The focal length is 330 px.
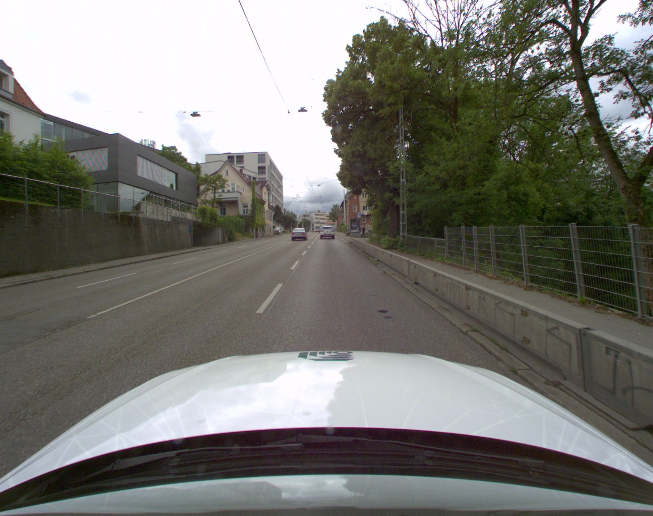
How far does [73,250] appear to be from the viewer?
50.8ft

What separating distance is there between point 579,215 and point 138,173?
117ft

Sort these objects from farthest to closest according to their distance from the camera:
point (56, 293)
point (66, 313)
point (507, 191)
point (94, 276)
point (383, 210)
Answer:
point (383, 210)
point (507, 191)
point (94, 276)
point (56, 293)
point (66, 313)

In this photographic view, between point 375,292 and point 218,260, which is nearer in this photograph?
point 375,292

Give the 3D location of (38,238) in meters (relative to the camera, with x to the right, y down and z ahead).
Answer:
(-11.97, -0.82, 13.70)

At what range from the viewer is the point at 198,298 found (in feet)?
23.9

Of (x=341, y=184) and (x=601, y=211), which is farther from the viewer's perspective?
(x=341, y=184)

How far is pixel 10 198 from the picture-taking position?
49.8ft

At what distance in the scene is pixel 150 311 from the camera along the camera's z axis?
6287mm

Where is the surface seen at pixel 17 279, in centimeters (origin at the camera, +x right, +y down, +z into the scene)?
(-1087, 73, 1170)

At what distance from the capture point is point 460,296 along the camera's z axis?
5.60 metres

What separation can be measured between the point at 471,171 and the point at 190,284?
12545mm

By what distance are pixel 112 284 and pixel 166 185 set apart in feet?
102

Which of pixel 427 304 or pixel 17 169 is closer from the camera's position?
pixel 427 304

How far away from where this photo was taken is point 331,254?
18.3 m

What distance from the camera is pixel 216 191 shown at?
5005 centimetres

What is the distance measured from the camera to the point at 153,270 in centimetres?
1318

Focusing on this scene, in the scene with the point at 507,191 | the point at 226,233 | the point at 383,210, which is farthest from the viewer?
the point at 226,233

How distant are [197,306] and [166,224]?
21.3 meters

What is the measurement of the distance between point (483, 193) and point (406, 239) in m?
4.93

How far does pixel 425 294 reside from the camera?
718 cm

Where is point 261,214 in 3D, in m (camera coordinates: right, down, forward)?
(-11.74, -7.78, 59.64)

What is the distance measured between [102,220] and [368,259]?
1435 centimetres
